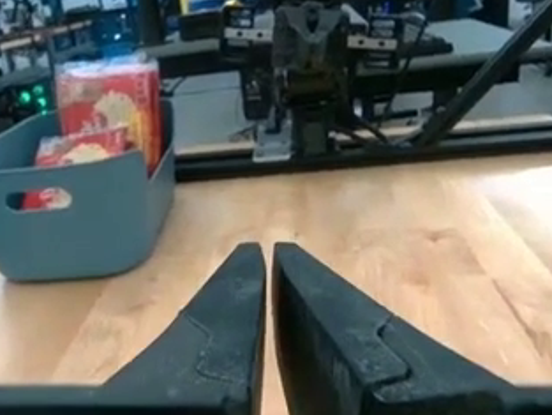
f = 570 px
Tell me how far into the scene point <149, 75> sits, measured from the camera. Approximately 65.5 cm.
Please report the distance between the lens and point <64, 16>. Approximately 477.3 cm.
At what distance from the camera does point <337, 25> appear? Approximately 54.8 cm.
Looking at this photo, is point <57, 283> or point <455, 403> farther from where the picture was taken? Point <57, 283>.
